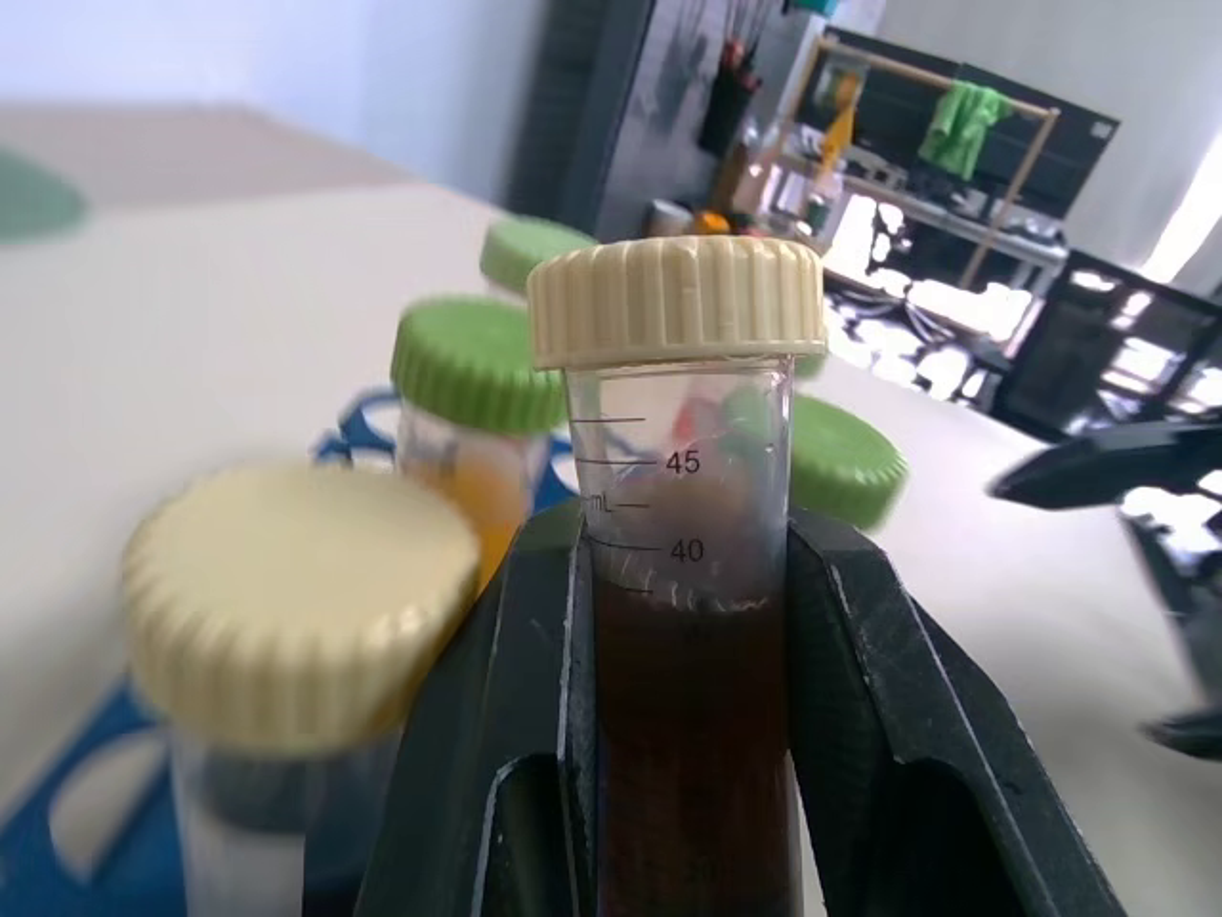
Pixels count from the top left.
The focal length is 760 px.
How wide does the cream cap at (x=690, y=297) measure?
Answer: 0.012 meters
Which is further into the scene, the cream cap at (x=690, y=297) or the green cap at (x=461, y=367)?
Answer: The green cap
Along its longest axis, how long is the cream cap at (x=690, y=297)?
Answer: 0.031 meters
